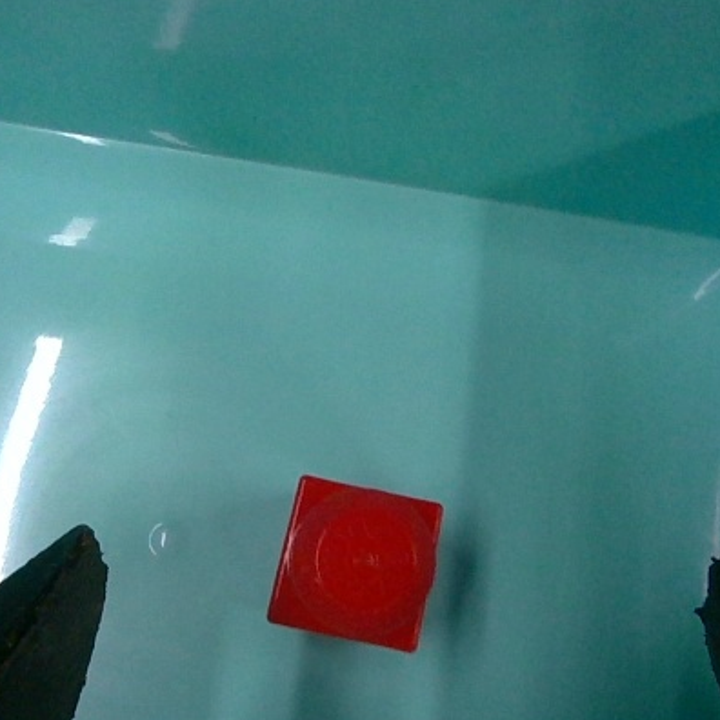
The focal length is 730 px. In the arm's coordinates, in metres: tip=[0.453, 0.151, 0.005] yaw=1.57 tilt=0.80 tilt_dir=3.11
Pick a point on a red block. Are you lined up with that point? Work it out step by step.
Red block: at (357, 564)
Where the gripper would land if it went straight down: (376, 585)
Error right in the picture ≈ -0.003 m
Error up in the picture ≈ 0.004 m
Picture right, in the arm's axes = (cos(yaw), sin(yaw)) = (cos(1.57), sin(1.57)) = (0.001, 1.000)
Picture up, in the arm's axes = (-sin(yaw), cos(yaw)) = (-1.000, 0.001)
Move = error right × picture right + error up × picture up = -0.003 × (0.001, 1.000) + 0.004 × (-1.000, 0.001) = (-0.004, -0.003) m
Goal = tip + move = (0.453, 0.151) + (-0.004, -0.003) = (0.449, 0.148) m
Length of the move = √((-0.004)² + (-0.003)²) = 0.005 m
Lined up (within 0.02 m)? 0.005 < 0.02, so yes
